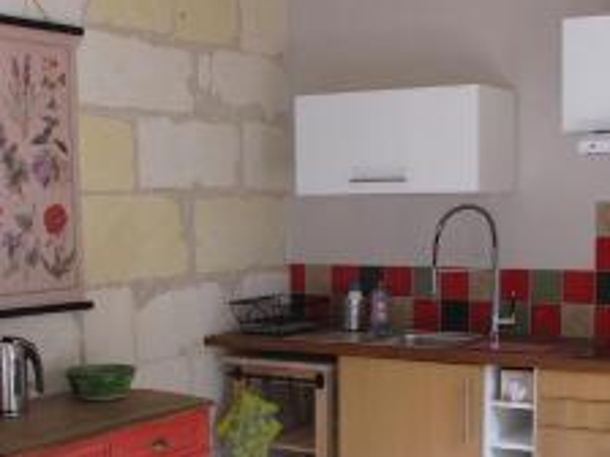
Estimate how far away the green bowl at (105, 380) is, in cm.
416.8
